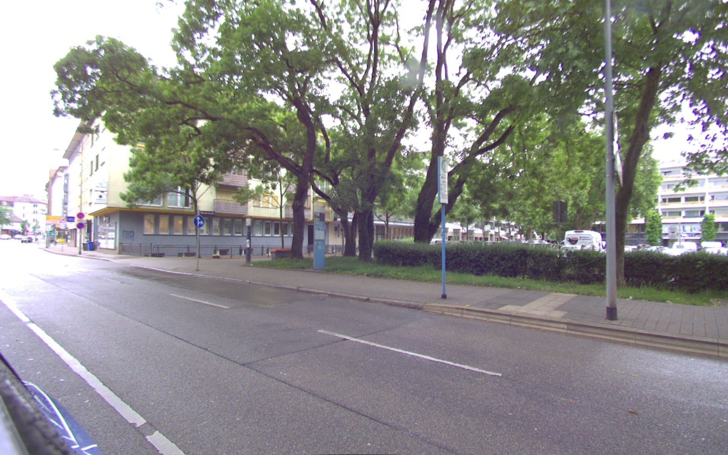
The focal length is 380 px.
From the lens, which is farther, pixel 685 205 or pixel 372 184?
pixel 685 205

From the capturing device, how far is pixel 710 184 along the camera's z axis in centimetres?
7725

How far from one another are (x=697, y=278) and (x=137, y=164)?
30569 mm

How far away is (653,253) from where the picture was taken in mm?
11190

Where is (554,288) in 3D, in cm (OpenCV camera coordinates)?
(535, 164, 1032)

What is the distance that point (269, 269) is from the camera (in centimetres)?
1811

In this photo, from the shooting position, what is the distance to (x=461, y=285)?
38.1 ft

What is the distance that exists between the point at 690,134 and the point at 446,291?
1020cm

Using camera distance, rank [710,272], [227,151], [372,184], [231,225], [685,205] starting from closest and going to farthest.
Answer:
[710,272] → [372,184] → [227,151] → [231,225] → [685,205]

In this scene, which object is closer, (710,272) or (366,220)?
(710,272)

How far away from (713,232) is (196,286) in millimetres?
88908

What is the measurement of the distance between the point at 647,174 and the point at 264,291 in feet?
182

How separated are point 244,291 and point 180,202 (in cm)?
2751

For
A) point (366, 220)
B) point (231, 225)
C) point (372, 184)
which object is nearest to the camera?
point (372, 184)

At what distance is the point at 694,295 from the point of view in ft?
32.1

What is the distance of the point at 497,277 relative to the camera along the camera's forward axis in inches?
509

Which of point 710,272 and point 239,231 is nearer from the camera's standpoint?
point 710,272

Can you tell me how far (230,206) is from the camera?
38.3m

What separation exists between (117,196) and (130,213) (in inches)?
82.2

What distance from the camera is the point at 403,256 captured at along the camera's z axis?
16423mm

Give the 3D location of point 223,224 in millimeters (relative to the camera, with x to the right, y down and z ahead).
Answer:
(-14062, -158, 39529)

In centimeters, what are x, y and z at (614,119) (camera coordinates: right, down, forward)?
(473, -192, 700)

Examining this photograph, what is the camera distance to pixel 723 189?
7484 centimetres
